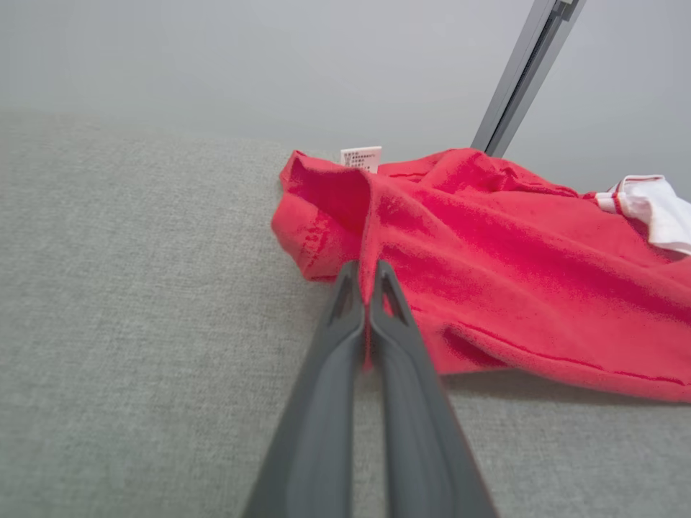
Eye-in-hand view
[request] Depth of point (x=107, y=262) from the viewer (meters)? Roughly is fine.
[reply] 0.18 m
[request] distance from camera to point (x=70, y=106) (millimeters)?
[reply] 581 mm
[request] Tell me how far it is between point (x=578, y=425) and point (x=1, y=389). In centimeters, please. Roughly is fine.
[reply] 22 cm
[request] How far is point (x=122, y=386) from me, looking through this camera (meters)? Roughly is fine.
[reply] 0.13 m
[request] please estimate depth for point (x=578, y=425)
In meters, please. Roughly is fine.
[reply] 0.14 m
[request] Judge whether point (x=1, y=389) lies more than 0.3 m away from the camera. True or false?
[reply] false
